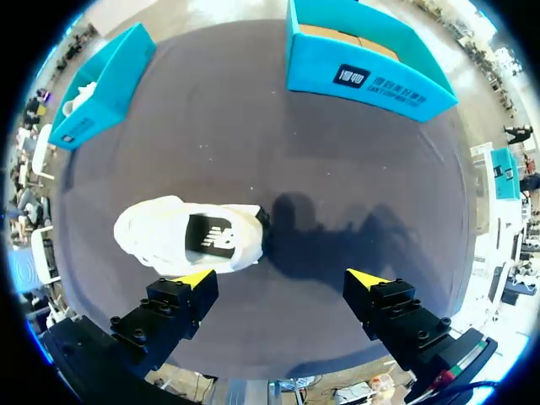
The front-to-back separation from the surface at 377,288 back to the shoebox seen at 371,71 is 129 mm.
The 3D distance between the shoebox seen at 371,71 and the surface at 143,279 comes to 587 mm.
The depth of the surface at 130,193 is 268 mm.
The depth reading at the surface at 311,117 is 295 mm.
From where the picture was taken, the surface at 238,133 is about 286 mm away.
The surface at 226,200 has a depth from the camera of 283 mm.
